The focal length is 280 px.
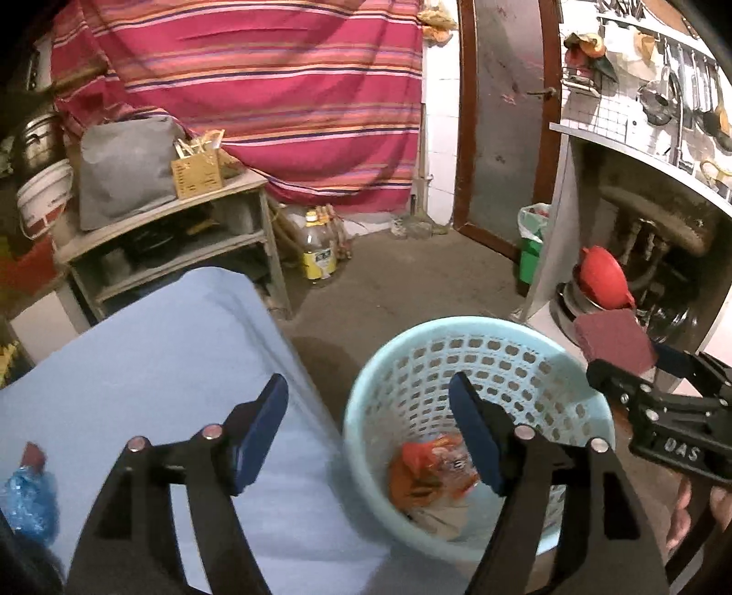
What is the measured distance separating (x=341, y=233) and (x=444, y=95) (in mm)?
1062

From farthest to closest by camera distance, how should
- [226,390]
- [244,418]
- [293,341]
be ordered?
[293,341] → [226,390] → [244,418]

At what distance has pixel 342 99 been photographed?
1093mm

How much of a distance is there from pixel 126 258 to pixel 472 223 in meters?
1.795

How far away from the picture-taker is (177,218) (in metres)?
0.815

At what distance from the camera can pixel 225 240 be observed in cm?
89.0

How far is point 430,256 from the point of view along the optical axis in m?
1.500

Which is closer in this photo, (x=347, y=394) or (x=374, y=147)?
(x=347, y=394)

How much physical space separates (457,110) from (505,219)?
2.312 feet

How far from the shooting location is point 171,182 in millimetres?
685

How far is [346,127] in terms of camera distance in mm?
1192

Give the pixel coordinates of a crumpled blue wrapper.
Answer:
(28,497)

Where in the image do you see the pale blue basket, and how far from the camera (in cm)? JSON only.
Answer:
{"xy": [481, 348], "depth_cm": 31.0}

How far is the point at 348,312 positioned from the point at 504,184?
1.090 meters

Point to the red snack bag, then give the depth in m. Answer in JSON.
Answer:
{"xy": [430, 472], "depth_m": 0.306}

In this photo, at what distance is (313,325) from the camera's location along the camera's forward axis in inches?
42.90

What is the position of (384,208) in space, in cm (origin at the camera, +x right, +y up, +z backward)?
(10.3, 54.6, -159.8)

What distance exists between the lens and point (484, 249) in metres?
1.563

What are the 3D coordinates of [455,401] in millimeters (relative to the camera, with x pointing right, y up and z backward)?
(35, -39, -101)

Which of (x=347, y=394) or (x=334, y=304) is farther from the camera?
(x=334, y=304)
